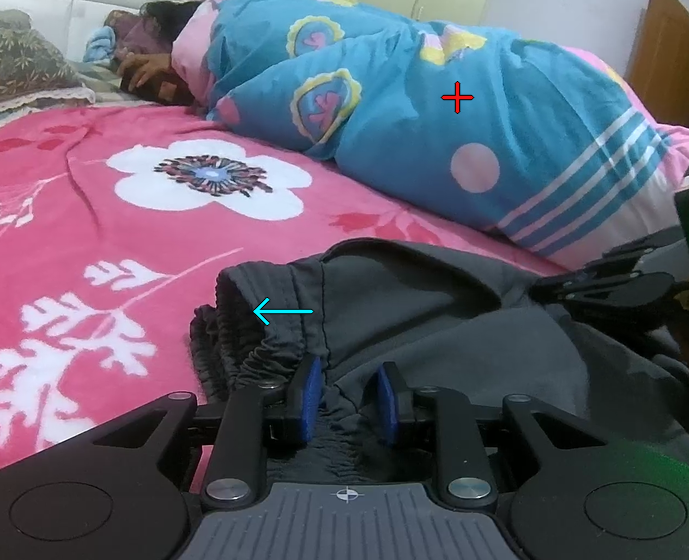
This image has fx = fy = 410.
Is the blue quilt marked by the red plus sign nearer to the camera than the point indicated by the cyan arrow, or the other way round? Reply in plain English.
The nearer one is the point indicated by the cyan arrow.
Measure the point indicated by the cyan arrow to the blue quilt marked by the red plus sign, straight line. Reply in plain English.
That's roughly 396 mm.
